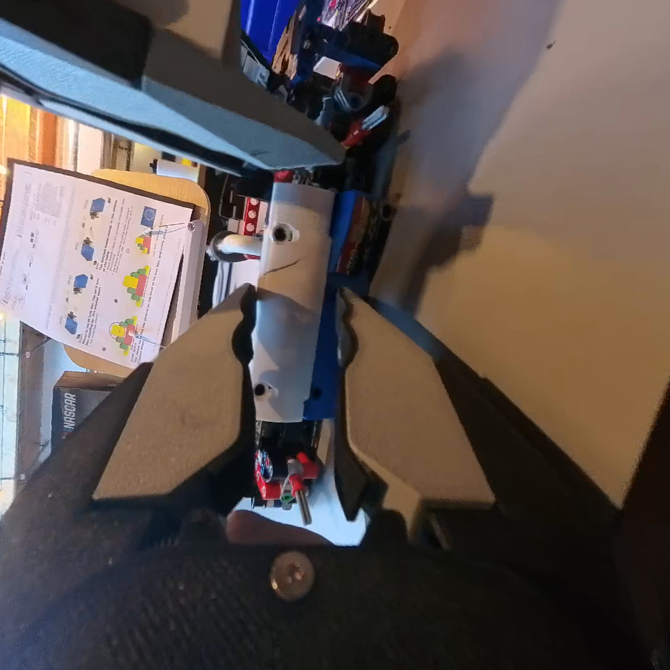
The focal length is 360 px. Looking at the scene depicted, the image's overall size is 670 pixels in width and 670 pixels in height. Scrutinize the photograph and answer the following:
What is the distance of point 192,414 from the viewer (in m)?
0.077

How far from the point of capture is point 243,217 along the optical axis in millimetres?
217

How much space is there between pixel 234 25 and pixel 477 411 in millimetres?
119

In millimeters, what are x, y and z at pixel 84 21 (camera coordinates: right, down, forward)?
(-55, -68, 71)

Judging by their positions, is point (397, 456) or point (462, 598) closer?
point (462, 598)

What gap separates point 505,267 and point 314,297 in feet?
0.230

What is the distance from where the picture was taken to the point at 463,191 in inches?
4.69

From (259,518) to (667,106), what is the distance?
0.139 metres

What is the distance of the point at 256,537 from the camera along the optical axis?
108mm

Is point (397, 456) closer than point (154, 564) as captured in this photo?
No

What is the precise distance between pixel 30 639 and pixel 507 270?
0.116 m

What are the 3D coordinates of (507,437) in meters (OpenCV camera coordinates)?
(0.034, 0.021, 0.079)

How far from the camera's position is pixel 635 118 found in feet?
0.256

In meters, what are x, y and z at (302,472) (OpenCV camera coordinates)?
(-0.017, 0.067, 0.178)

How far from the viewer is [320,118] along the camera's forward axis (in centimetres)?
15.6

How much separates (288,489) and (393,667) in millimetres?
146

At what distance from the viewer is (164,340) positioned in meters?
0.566

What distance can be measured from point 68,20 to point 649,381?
13.6cm

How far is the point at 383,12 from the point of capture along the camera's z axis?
7.20 inches

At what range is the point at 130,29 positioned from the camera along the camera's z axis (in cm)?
7.6
